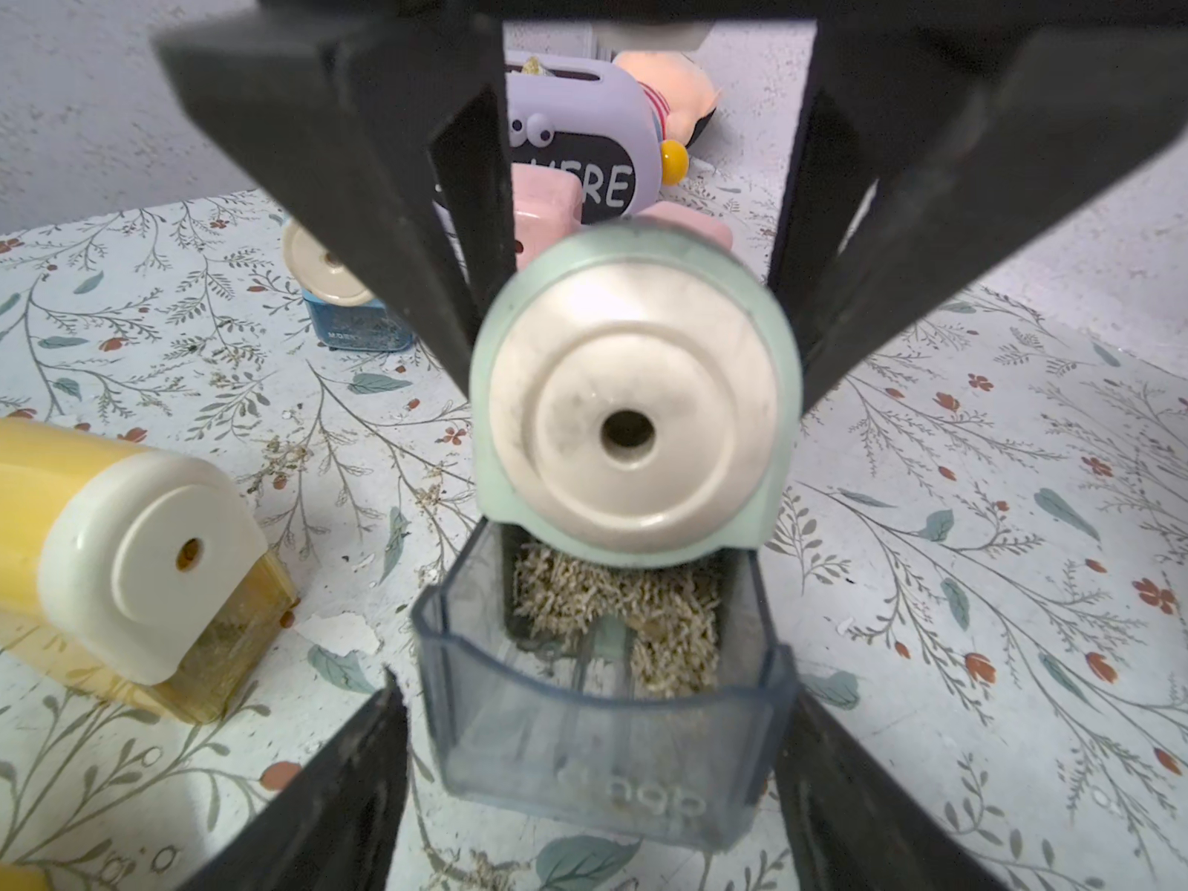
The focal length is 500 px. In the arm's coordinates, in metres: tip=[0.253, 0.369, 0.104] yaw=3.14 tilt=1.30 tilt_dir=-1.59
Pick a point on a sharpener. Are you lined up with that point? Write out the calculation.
Sharpener: at (629, 402)
Spot straight below the gripper: (578, 836)
Gap right in the picture ~ 0.002 m
Gap up in the picture ~ 0.024 m
Picture right, in the arm's axes = (cos(yaw), sin(yaw)) = (cos(3.14), sin(3.14)) = (-1.000, 0.002)
Picture up, in the arm's axes = (-sin(yaw), cos(yaw)) = (-0.002, -1.000)
Move = gap right * picture right + gap up * picture up = 0.002 * (-1.000, 0.002) + 0.024 * (-0.002, -1.000) = (-0.002, -0.024) m
Goal = tip + move = (0.253, 0.369) + (-0.002, -0.024) = (0.251, 0.345) m
Distance to move = sqrt((-0.002)**2 + (-0.024)**2) = 0.024 m
Lined up (within 0.02 m)? 0.024 >= 0.02, so no
